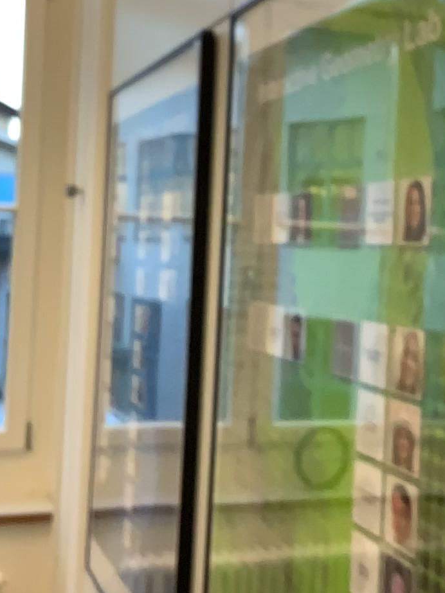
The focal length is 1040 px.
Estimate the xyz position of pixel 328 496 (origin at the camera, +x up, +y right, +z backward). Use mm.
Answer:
(-254, 135, -1339)

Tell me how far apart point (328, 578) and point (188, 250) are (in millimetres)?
803

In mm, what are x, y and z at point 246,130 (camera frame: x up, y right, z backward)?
(274, 39, -1707)

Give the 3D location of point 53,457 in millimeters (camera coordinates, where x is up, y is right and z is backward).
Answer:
(-514, -538, -3428)

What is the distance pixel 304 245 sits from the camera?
1.44 metres

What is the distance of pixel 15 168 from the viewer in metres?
3.61

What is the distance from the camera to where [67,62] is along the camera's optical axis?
3197mm

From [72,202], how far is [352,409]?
179 cm

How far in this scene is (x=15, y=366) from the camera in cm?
358

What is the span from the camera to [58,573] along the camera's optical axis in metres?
3.17

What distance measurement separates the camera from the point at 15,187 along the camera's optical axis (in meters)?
3.60

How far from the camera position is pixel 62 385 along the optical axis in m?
3.04

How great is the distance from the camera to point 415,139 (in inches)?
45.6

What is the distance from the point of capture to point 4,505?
3.39 meters
